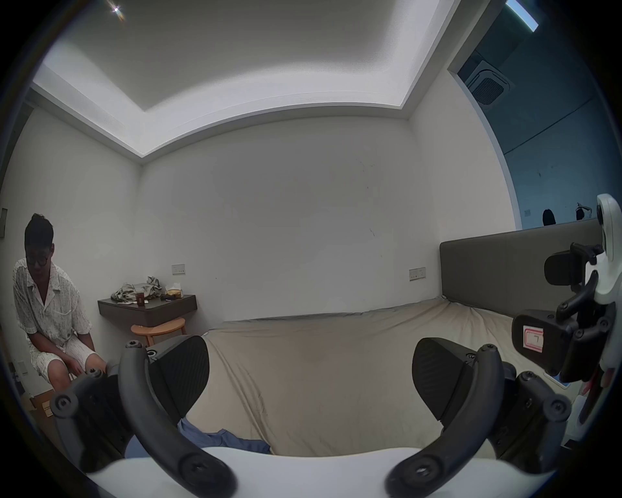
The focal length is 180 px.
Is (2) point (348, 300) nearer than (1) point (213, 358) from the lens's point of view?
No

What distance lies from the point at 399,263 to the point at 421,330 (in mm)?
690

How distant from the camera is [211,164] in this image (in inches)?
59.64

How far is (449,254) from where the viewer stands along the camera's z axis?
1.279 metres

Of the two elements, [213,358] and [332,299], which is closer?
[213,358]

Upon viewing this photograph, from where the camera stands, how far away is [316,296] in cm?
145.0

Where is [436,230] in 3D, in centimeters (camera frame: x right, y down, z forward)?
(116.2, -18.2, 146.2)

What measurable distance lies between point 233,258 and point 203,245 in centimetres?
33.0

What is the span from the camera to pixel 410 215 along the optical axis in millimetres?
1471

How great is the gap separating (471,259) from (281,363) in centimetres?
140.5

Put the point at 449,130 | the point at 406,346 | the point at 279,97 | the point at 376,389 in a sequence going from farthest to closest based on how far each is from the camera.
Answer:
the point at 279,97 > the point at 449,130 > the point at 406,346 > the point at 376,389

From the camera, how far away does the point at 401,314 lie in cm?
121.2

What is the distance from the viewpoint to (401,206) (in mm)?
1477

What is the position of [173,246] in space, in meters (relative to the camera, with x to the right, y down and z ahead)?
(-1.358, -0.036, 1.484)

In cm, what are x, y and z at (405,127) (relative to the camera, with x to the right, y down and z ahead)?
(100.9, -131.2, 152.0)

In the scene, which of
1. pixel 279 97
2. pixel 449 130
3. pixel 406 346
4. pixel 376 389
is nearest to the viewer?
pixel 376 389

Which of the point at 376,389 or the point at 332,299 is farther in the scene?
the point at 332,299

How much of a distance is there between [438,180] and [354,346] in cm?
153.9

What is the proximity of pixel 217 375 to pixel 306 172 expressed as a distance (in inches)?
60.95

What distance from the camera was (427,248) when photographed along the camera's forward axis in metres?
1.456

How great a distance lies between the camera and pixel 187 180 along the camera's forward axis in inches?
59.49

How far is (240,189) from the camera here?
149.8cm

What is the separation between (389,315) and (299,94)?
2167 millimetres
